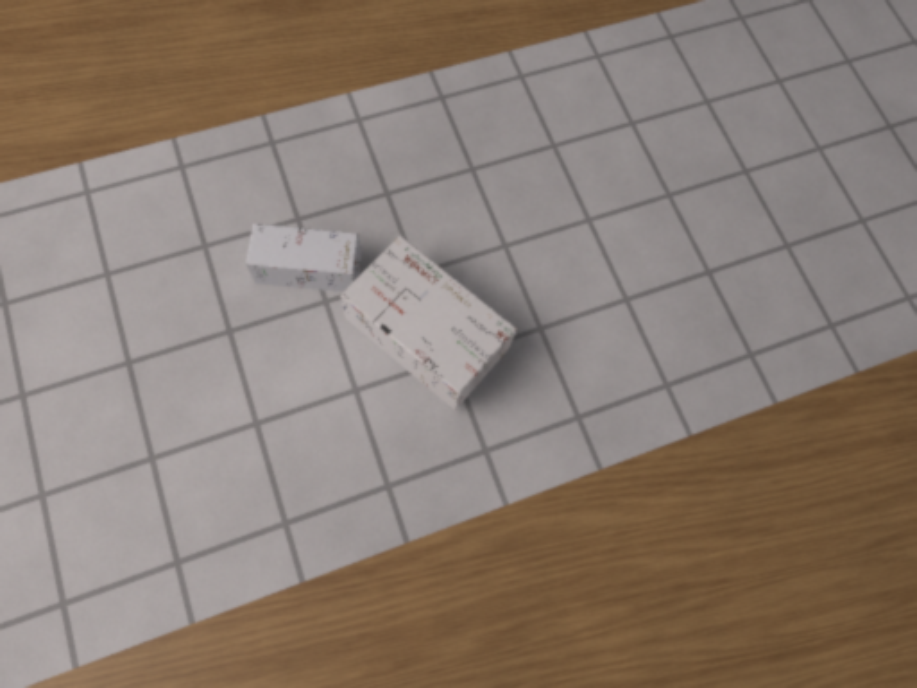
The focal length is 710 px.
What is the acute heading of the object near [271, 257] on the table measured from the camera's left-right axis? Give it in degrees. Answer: 4
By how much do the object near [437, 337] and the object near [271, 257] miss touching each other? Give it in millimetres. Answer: 6
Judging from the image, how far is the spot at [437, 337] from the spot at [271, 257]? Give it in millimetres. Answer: 94
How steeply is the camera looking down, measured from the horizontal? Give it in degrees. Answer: 71
